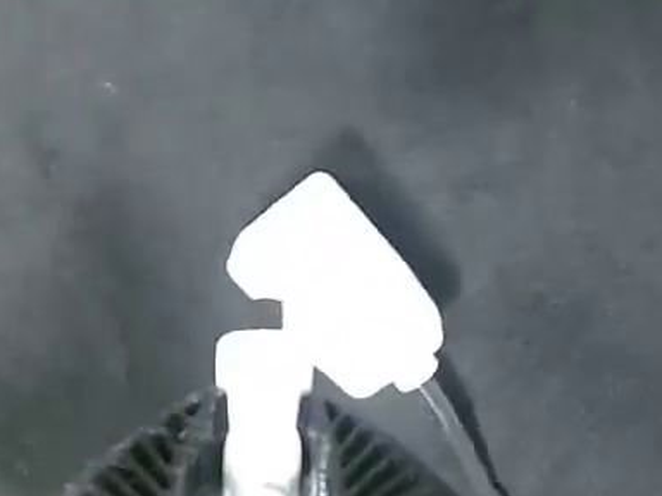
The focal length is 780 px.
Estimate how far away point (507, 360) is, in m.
0.208
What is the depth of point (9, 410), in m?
0.235
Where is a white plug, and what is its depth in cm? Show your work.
Location: (362, 317)
Endpoints: (267, 210), (419, 386)
Apparent size = √((419 - 267)² + (386 - 210)²) = 233 px
Physical size ≈ 5.8 cm
Distance = focal length × physical size / apparent size = 780 × 5.8 / 233 = 19.4 cm
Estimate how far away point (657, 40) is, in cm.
17.0
